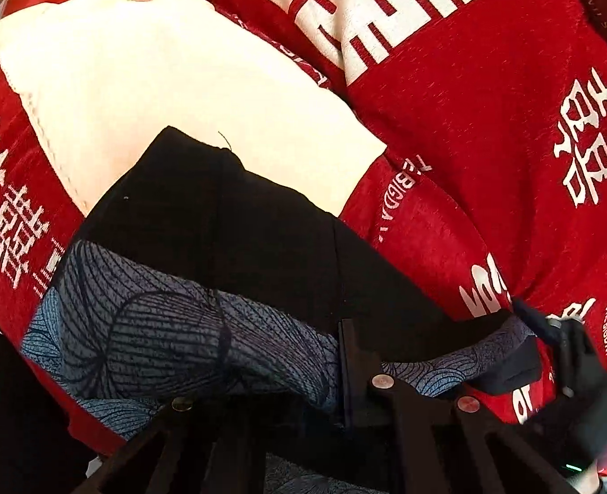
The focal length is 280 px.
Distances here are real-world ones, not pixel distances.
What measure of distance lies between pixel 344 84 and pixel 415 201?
0.227m

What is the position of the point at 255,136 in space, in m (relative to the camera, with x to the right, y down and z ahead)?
(-0.048, -0.108, 0.252)

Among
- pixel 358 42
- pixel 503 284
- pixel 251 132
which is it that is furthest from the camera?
pixel 503 284

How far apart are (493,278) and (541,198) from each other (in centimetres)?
18.6

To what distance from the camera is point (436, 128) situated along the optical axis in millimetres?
366

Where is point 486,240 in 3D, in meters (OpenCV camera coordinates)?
(0.338, -0.014, 0.431)

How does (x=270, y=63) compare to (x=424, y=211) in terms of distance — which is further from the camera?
(x=424, y=211)

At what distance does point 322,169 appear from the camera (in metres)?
0.293

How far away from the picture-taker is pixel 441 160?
396 mm

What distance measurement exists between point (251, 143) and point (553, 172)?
479 millimetres

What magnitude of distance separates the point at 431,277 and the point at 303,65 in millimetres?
371

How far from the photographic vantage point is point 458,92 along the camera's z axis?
12.68 inches

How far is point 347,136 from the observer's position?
0.341 metres

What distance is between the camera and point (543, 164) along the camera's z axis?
0.315m

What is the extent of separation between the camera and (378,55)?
0.326m

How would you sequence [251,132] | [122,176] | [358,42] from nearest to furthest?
[122,176] < [251,132] < [358,42]

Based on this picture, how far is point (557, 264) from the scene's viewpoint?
0.379 m

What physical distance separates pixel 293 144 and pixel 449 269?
287 millimetres

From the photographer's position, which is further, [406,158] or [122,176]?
[406,158]

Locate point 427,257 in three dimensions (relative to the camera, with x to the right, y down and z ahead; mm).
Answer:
(174, 15, 362)

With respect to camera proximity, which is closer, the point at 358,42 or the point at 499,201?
the point at 358,42

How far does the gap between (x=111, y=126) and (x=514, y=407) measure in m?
0.690

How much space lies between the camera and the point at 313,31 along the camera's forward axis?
323 mm
